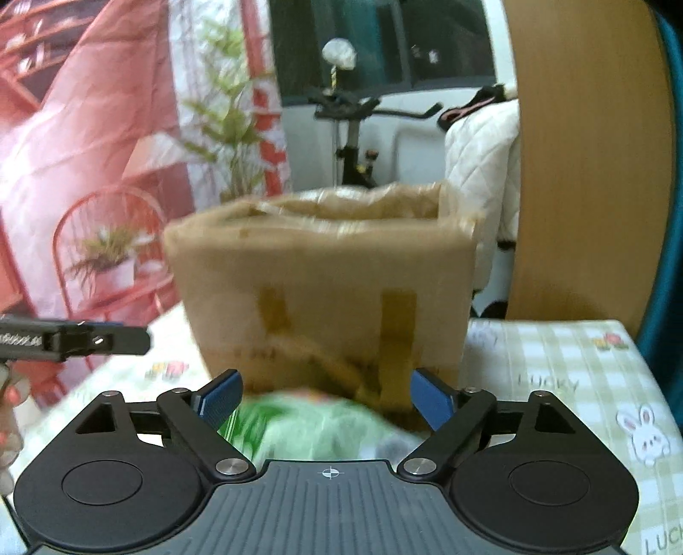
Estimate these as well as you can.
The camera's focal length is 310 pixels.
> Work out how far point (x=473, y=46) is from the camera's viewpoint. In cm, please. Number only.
92.0
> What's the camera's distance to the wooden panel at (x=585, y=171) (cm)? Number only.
38.5
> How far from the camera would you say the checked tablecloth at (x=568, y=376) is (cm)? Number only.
33.5
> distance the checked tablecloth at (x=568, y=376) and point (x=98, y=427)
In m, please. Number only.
0.480
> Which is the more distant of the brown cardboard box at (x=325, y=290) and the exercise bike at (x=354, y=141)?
exercise bike
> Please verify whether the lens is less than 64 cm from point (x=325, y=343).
yes
